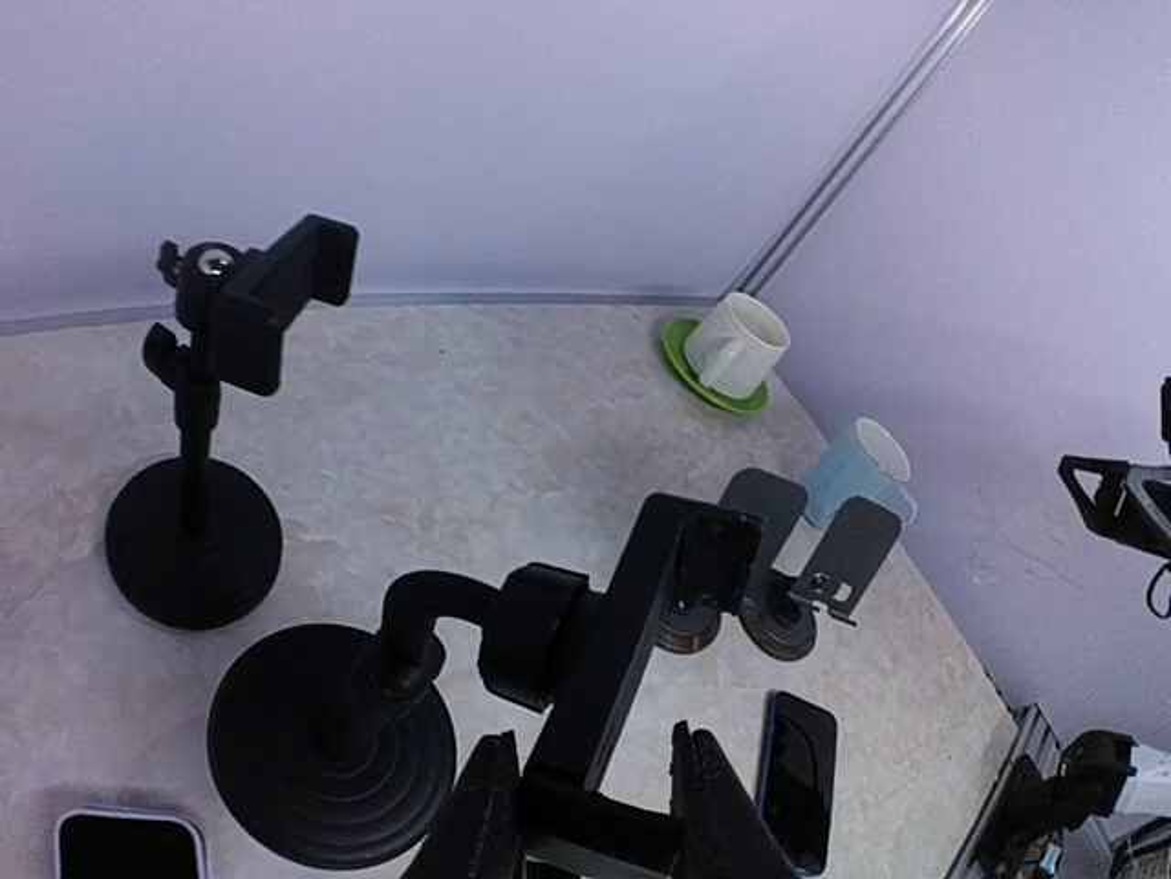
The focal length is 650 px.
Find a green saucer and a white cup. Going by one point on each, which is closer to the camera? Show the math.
Green saucer: pixel (677, 330), depth ≈ 75.4 cm
White cup: pixel (734, 348), depth ≈ 66.4 cm
Depths: 66.4 < 75.4
Answer: white cup
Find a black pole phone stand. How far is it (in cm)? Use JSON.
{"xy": [193, 530], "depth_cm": 31.9}
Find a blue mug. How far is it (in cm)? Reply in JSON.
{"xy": [864, 462], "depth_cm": 58.7}
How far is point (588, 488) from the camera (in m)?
0.536
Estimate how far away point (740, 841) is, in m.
0.063
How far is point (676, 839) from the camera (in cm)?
6.4
